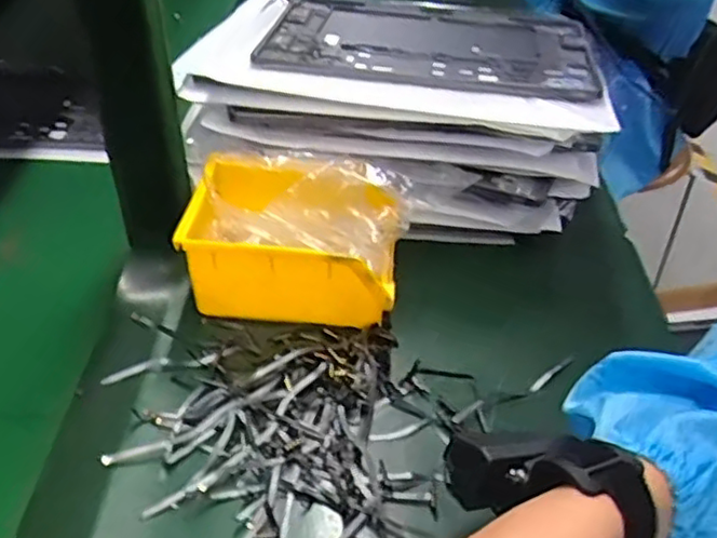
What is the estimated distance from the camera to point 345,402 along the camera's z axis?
435 millimetres

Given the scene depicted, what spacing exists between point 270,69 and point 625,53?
685mm

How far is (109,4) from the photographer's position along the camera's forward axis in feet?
1.351

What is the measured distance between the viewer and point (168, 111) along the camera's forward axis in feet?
1.565

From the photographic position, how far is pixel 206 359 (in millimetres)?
462

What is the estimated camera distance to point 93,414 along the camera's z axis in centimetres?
42.3

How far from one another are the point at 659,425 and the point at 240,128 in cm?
34.5

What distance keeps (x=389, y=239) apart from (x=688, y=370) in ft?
0.731

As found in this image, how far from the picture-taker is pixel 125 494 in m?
0.385

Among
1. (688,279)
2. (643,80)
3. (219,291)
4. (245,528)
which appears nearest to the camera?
(245,528)

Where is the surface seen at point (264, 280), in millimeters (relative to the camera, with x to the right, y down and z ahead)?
(-61, 7, 459)

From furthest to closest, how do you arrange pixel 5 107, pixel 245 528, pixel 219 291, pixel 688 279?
1. pixel 688 279
2. pixel 5 107
3. pixel 219 291
4. pixel 245 528

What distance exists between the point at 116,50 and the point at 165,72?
34 mm

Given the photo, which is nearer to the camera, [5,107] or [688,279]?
[5,107]

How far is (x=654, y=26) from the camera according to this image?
966 mm

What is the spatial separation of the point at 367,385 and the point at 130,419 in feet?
0.470

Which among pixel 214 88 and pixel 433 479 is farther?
pixel 214 88

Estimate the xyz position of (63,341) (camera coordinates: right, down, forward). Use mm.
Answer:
(-208, 51, 502)

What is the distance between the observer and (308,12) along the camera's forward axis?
2.031ft

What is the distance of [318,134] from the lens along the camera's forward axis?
1.732 ft

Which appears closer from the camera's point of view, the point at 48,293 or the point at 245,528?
the point at 245,528

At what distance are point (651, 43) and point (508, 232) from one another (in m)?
0.619

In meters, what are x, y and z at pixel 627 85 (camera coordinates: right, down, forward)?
(0.385, -0.262, 1.031)
